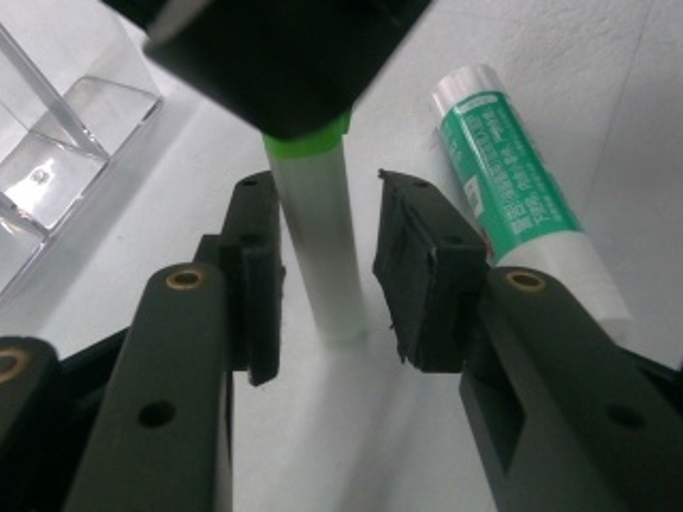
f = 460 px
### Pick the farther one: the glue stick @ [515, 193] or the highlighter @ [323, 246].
the glue stick

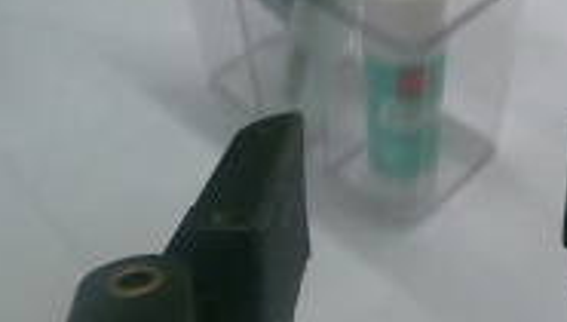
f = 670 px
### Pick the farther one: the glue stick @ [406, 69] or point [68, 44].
point [68, 44]

